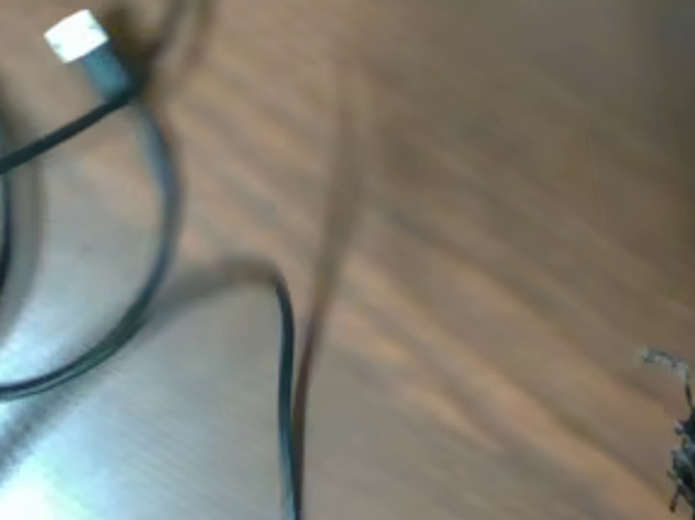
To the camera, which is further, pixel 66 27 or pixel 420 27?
pixel 420 27

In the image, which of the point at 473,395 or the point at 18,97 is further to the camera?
the point at 473,395

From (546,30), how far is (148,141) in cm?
15.3

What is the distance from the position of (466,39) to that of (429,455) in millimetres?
152

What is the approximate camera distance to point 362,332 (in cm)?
28.7

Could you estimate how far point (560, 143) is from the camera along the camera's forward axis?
0.974 feet

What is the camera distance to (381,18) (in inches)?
11.27

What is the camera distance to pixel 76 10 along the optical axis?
270 millimetres

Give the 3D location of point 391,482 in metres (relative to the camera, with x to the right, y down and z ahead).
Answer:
(0.015, 0.078, 0.290)

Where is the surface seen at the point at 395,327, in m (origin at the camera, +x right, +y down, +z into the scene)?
(0.017, 0.024, 0.289)

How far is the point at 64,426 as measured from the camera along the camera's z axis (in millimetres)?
272

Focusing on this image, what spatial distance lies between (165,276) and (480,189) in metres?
0.118

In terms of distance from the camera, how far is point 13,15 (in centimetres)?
26.7

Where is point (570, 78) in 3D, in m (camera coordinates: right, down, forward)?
(0.082, -0.068, 0.297)

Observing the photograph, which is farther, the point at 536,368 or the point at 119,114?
the point at 536,368

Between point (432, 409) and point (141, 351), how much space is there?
0.105 meters

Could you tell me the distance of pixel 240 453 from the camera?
0.924ft

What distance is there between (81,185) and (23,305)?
0.047 m

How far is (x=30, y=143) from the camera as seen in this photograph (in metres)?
0.268

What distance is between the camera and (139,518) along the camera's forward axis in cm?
27.7

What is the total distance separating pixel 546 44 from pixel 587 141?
3.9 centimetres
